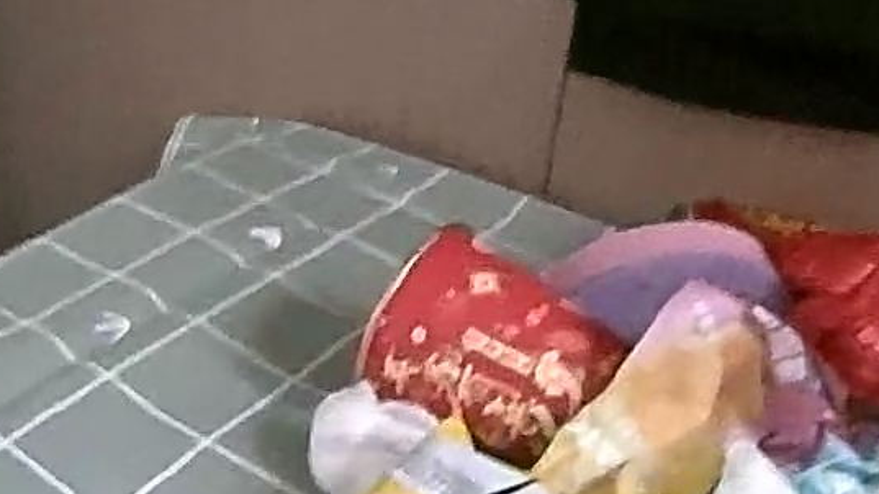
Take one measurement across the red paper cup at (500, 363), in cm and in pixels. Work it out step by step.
Real size ~ 7.0 cm
Endpoints: (388, 289), (573, 412)
Size in pixels = sqrt((573 - 388)**2 + (412 - 289)**2) = 222 px
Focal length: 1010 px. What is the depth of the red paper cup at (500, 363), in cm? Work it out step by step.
Distance = focal length * real size / size in pixels = 1010 * 7.0 / 222 = 31.8 cm
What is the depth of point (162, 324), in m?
0.377
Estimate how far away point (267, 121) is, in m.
0.579
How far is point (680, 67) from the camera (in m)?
0.460
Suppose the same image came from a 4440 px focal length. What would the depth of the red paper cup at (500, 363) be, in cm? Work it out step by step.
Distance = focal length * real size / size in pixels = 4440 * 7.0 / 222 = 140.0 cm
